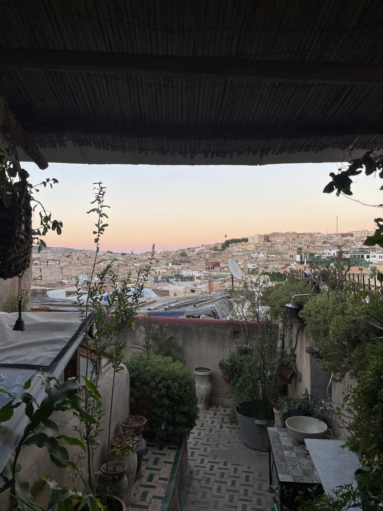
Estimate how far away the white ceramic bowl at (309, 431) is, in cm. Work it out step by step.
Opposite edges: (286, 427), (327, 427)
True size ≈ 37.5 cm
Apparent size = 327 - 286 = 41 px
Focal length ≈ 350 px
Depth = focal length · true size / apparent size = 350 · 37.5 / 41 = 320.1 cm
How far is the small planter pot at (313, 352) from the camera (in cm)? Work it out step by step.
Opposite edges: (305, 350), (320, 354)
True size ≈ 15.4 cm
Apparent size = √((320 - 305)² + (354 - 350)²) = 16 px
Depth = focal length · true size / apparent size = 350 · 15.4 / 16 = 336.9 cm
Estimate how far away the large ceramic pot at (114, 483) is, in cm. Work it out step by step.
Opposite edges: (120, 461), (123, 501)
True size ≈ 32.5 cm
Apparent size = √((123 - 120)² + (501 - 461)²) = 40 px
Depth = focal length · true size / apparent size = 350 · 32.5 / 40 = 284.4 cm
